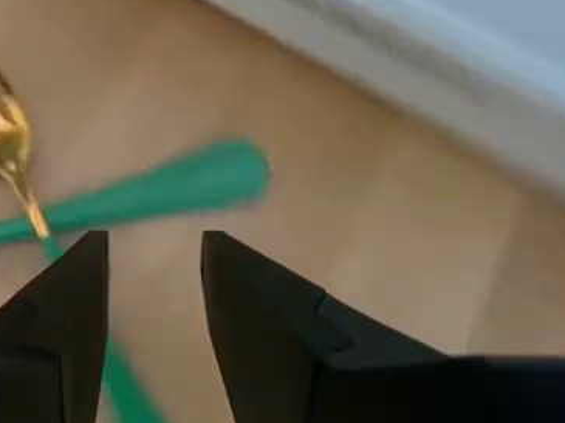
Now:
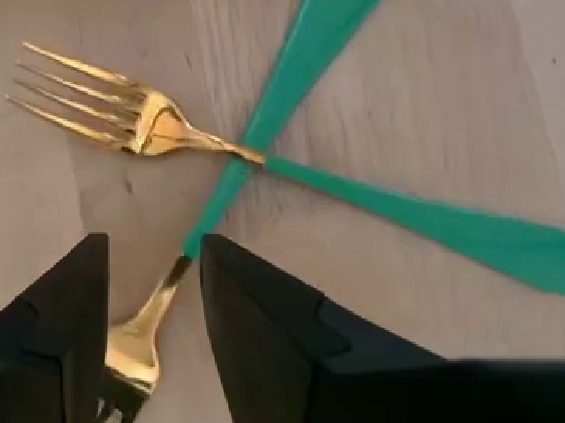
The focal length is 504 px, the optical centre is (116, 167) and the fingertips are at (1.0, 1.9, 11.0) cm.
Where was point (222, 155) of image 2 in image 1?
[25, 207]
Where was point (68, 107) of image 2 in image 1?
out of view
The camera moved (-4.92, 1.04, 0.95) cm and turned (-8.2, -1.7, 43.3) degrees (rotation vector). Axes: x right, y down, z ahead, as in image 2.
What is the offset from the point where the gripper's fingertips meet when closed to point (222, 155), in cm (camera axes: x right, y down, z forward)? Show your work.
In image 1: (25, 207)
Lens distortion: small
With the camera's turn undone = (25, 207) rotated by (8.2, 1.7, -43.3) degrees = (65, 187)
Shift in x = 65 - 222 = -157 px
Pixels from centre = 65 - 116 = -51 px
Depth = (focal length * move right - pixels from centre * move ahead) / shift = (504 * (-4.92) - (-51) * 0.95) / (-157) = (-2479.68 - (-48.45)) / (-157) = -2431.23 / (-157) = 15.5 cm
Right of the camera = (x - centre x) * depth / focal length = (222 - 116) * 15.5 / 504 = 3.3 cm
Down from the camera = (y - centre y) * depth / focal length = (155 - 167) * 15.5 / 504 = -0.4 cm
Offset = (right, down, depth) - fingertips = (3.3, -0.4, 15.5) - (1.0, 1.9, 11.0) = (2.3, -2.3, 4.5) cm
Between the fingers? no
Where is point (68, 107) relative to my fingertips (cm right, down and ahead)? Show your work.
In image 1: out of view, so can't triangulate
Estimated depth: about 16.3 cm
Right of the camera = (x - centre x) * depth / focal length = (68 - 116) * 16.3 / 504 = -1.6 cm
Down from the camera = (y - centre y) * depth / focal length = (107 - 167) * 16.3 / 504 = -1.9 cm
Offset = (right, down, depth) - fingertips = (-1.6, -1.9, 16.3) - (1.0, 1.9, 11.0) = (-2.6, -3.8, 5.3) cm
Between the fingers? no
